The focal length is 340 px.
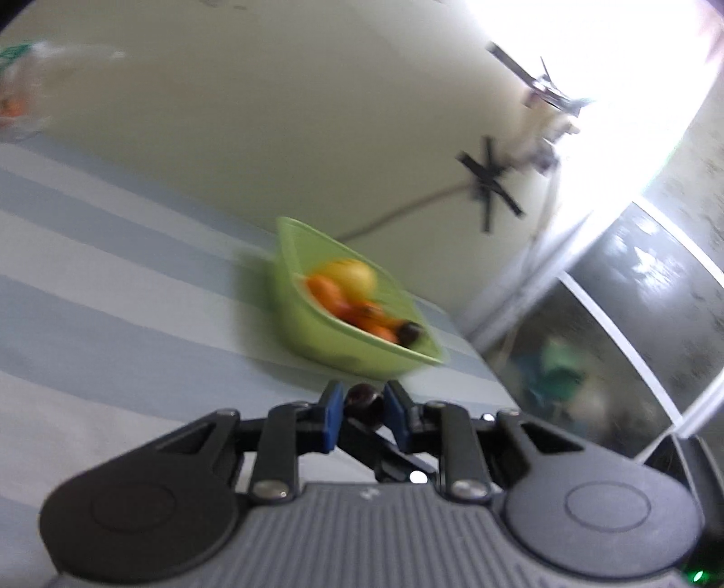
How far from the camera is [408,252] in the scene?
57.8 centimetres

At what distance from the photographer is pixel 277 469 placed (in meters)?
0.065

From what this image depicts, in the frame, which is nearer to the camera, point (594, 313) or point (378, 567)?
point (378, 567)

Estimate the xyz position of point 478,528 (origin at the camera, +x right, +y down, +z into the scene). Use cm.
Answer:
(1.9, 3.7, 4.7)

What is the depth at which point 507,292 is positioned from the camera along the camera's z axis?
0.729 m

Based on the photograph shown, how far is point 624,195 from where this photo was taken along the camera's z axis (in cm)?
58.5

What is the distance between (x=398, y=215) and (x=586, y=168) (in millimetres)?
482

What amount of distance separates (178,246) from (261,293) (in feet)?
0.291

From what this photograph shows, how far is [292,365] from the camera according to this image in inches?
9.95

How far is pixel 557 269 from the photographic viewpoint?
2.242ft

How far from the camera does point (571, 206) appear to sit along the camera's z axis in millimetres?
645

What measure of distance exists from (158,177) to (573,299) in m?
0.792

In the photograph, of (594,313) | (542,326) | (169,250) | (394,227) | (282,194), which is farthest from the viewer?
(542,326)

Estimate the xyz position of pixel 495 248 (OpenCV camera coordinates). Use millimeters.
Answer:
(265, -132, 665)

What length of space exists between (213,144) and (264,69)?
0.348 feet

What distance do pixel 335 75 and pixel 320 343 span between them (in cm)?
30.8

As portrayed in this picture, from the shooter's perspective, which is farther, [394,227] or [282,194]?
[394,227]

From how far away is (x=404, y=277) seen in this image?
2.028 ft

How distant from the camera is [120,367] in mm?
143

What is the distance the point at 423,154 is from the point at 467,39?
0.190 m

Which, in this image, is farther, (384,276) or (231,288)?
(384,276)

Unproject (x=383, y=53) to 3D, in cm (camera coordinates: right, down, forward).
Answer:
(1.7, -31.1, 31.9)

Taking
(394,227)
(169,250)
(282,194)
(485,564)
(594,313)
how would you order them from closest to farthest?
(485,564) < (169,250) < (282,194) < (394,227) < (594,313)
